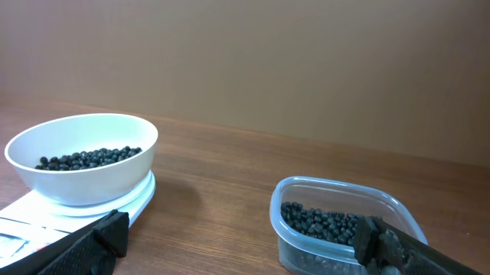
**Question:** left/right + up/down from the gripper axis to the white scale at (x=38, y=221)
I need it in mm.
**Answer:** Move 240 millimetres left and 139 millimetres down.

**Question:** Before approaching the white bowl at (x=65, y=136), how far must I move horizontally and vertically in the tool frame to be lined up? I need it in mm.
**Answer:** Move the gripper 262 millimetres left and 78 millimetres down.

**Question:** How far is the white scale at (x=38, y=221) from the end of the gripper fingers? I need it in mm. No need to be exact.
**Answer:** Distance is 314 millimetres.

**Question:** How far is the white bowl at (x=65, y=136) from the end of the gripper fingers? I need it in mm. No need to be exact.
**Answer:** Distance is 374 millimetres.

